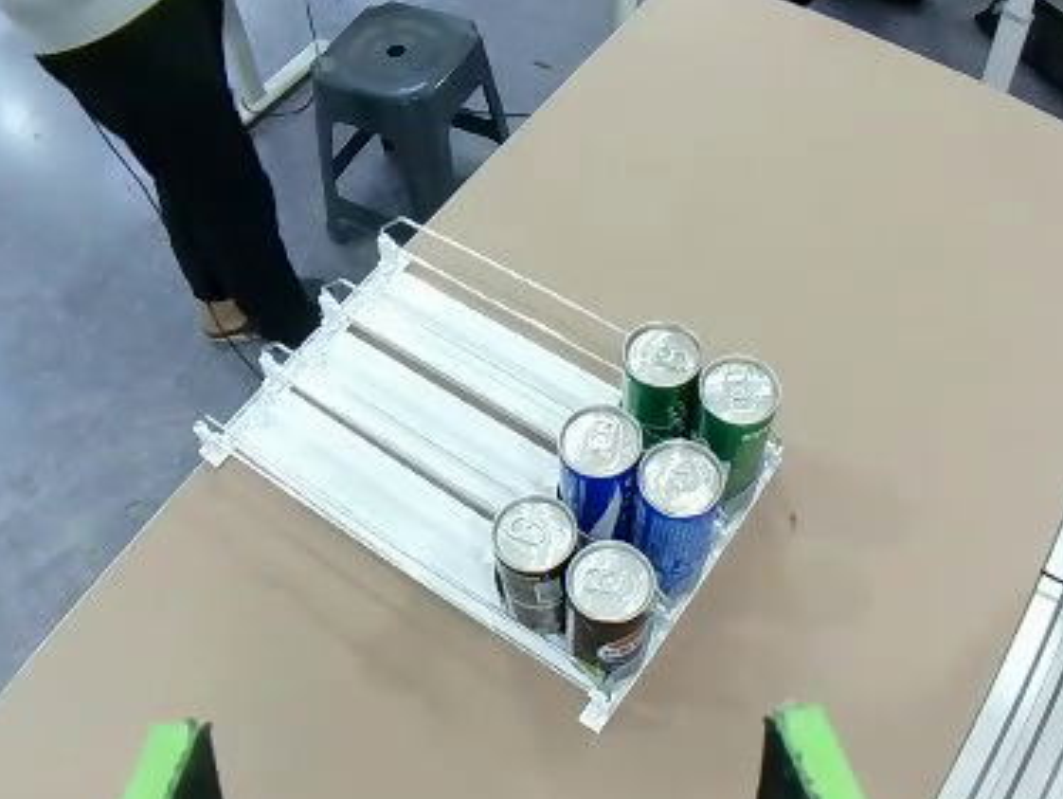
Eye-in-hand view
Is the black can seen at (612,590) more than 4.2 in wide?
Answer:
No
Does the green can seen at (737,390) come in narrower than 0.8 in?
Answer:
No
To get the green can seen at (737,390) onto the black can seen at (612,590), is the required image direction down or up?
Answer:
down
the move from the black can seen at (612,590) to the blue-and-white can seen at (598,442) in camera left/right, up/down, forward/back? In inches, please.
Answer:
left 0.2, up 3.3, forward 1.3
